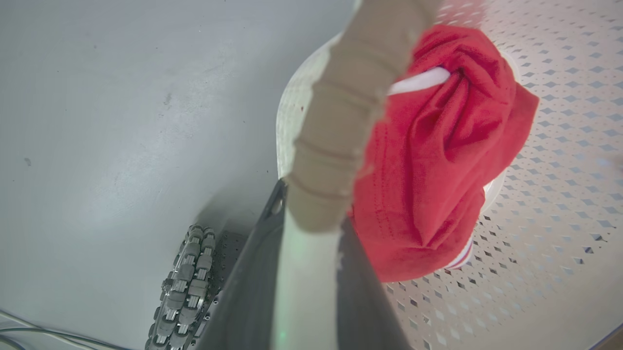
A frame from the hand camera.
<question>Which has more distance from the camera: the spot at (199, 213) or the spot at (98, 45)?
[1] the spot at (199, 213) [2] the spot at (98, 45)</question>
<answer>1</answer>
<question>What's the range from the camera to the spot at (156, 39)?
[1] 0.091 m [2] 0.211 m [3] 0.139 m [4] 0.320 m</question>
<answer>4</answer>
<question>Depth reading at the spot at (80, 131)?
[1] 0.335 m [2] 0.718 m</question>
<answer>1</answer>
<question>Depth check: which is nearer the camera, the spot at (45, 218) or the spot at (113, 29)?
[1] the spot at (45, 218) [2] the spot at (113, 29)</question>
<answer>2</answer>
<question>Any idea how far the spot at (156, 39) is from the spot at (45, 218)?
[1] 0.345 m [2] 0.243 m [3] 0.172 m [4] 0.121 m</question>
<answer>1</answer>
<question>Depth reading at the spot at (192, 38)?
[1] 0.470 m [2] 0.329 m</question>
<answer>2</answer>
